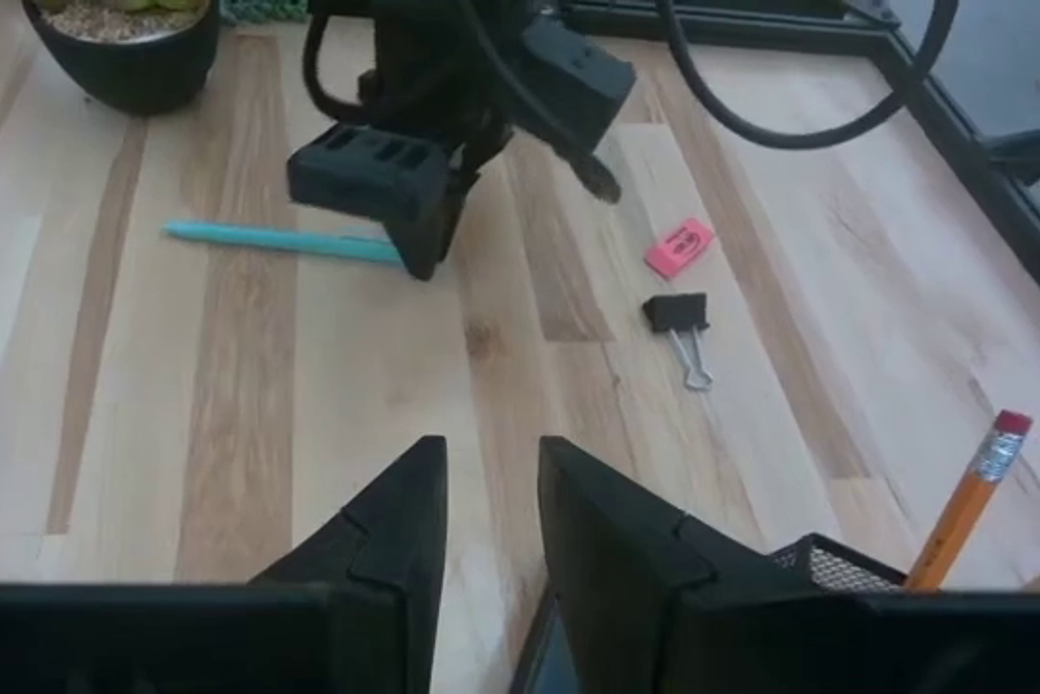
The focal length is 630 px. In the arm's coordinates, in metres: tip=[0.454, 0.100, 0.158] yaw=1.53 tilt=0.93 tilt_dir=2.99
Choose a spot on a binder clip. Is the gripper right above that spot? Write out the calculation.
Binder clip: at (673, 311)
Where the gripper would land: (397, 619)
Offset right in the image ~ 0.148 m
Offset up in the image ~ 0.162 m
Image right, in the arm's axes = (cos(yaw), sin(yaw)) = (cos(1.53), sin(1.53)) = (0.041, 0.999)
Image up, in the arm's axes = (-sin(yaw), cos(yaw)) = (-0.999, 0.041)
Move = offset right * image right + offset up * image up = 0.148 * (0.041, 0.999) + 0.162 * (-0.999, 0.041) = (-0.156, 0.154) m
Target = tip + move = (0.454, 0.100) + (-0.156, 0.154) = (0.298, 0.254) m
Distance to move = sqrt((-0.156)**2 + 0.154**2) = 0.219 m
Lined up (within 0.02 m)? 0.219 >= 0.02, so no
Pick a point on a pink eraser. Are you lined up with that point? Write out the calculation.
Pink eraser: at (682, 247)
Where the gripper would land: (397, 619)
Offset right in the image ~ 0.166 m
Offset up in the image ~ 0.215 m
Image right, in the arm's axes = (cos(yaw), sin(yaw)) = (cos(1.53), sin(1.53)) = (0.041, 0.999)
Image up, in the arm's axes = (-sin(yaw), cos(yaw)) = (-0.999, 0.041)
Move = offset right * image right + offset up * image up = 0.166 * (0.041, 0.999) + 0.215 * (-0.999, 0.041) = (-0.208, 0.175) m
Target = tip + move = (0.454, 0.100) + (-0.208, 0.175) = (0.246, 0.275) m
Distance to move = sqrt((-0.208)**2 + 0.175**2) = 0.272 m
Lined up (within 0.02 m)? 0.272 >= 0.02, so no
